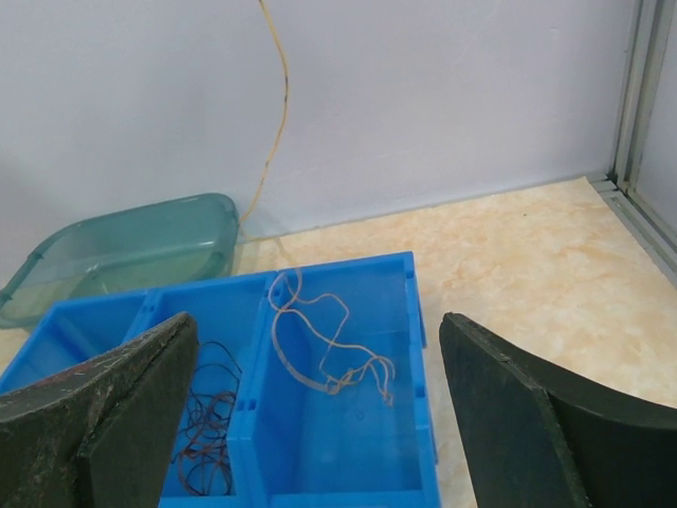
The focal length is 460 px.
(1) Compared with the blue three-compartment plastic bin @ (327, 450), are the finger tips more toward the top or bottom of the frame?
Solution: Top.
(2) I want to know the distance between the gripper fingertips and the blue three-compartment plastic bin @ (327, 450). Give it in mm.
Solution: 352 mm.
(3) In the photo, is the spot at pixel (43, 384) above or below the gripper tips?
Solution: Below.
